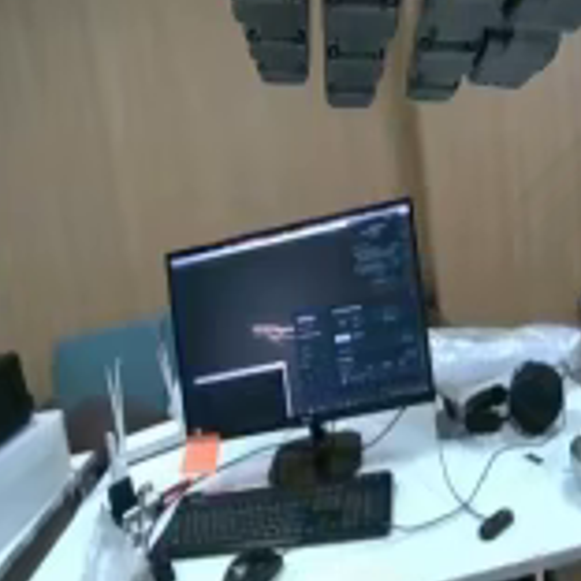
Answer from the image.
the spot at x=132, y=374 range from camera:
2.687 m
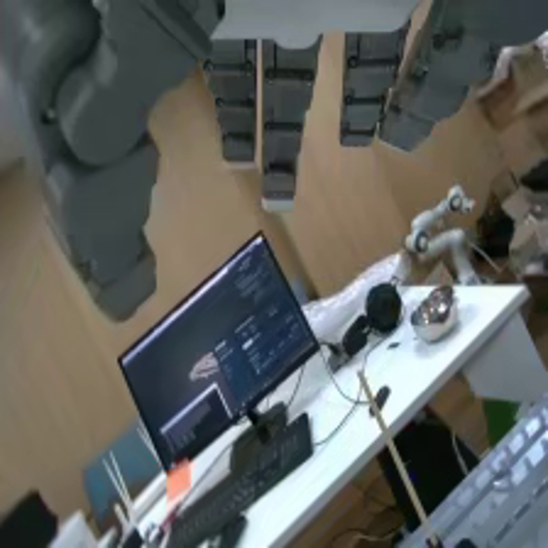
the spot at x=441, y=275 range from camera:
2.178 m
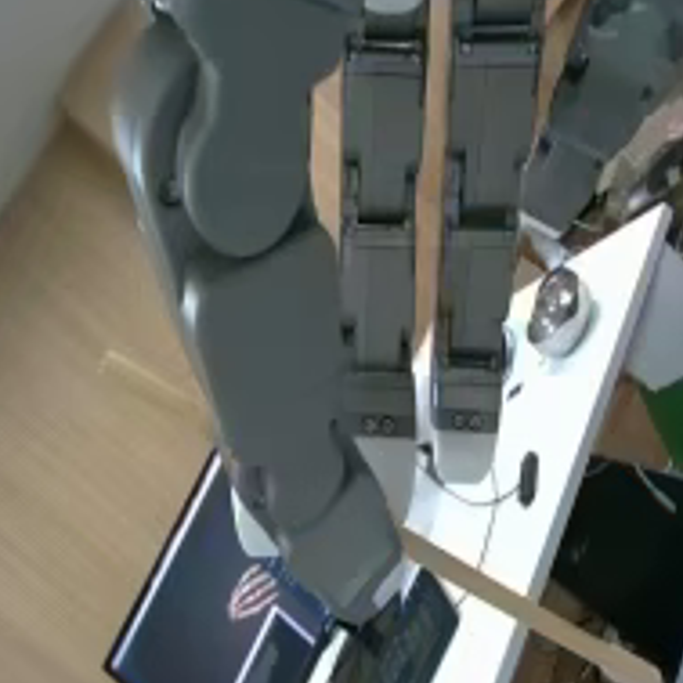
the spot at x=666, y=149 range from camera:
1.847 m
